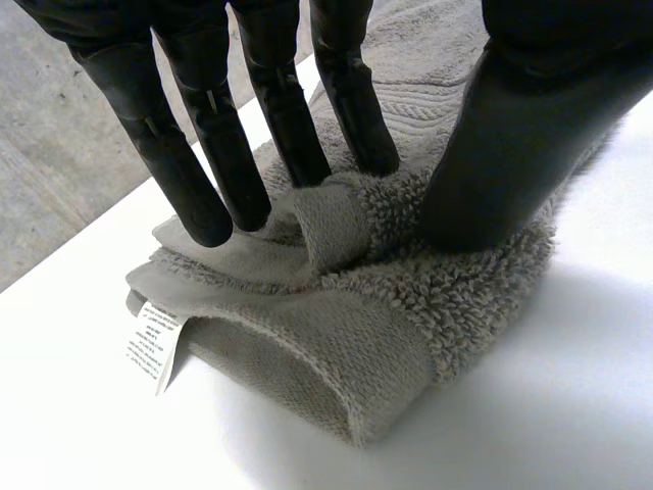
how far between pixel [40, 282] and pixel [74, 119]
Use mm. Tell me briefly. The distance from pixel [40, 282] to pixel [74, 119] is 252 millimetres.
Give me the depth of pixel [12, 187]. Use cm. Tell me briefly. In camera coordinates, pixel [12, 187] has a depth of 51.1 centimetres.
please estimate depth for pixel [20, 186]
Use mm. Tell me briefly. Along the camera's viewing axis, pixel [20, 186] is 517 millimetres out.
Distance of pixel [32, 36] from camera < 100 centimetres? Yes.
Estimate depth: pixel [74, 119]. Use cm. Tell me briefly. Measured from the camera, pixel [74, 119] is 55.5 centimetres away.
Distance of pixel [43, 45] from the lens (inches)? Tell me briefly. The range from the camera to pixel [43, 45] is 20.8 inches.
